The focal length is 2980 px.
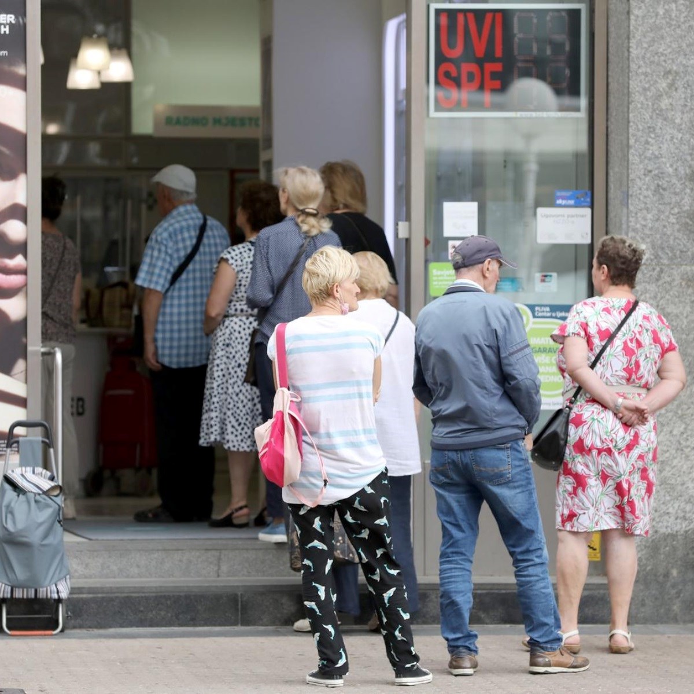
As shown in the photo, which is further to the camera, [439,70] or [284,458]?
[439,70]

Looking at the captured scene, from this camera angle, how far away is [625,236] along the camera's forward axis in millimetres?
13773

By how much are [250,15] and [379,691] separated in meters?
17.5

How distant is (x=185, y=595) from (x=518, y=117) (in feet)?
10.1

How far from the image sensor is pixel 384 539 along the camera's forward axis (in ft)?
36.8

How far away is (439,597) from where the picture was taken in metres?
13.3

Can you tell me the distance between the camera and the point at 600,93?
15273 mm

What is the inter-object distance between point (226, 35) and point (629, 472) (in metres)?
16.5

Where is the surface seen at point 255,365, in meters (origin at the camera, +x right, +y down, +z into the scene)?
(-0.47, 0.10, 15.21)

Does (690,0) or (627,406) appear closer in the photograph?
(627,406)

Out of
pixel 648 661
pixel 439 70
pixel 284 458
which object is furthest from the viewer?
pixel 439 70

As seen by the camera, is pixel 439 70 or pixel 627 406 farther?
pixel 439 70

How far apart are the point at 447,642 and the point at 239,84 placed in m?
17.2

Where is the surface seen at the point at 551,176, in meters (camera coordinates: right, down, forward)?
(1.06, -0.88, 15.41)

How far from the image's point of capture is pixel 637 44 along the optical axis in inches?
583

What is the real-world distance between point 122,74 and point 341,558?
47.6ft

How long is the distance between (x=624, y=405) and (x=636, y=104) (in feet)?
8.65

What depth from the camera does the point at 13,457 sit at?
46.2ft

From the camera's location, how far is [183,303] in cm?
1683

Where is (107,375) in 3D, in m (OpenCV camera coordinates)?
(-1.70, 0.20, 21.19)

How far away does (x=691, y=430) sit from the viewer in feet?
48.8

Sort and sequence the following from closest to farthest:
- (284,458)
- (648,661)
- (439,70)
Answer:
(284,458)
(648,661)
(439,70)

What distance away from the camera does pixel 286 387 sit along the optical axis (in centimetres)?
1110
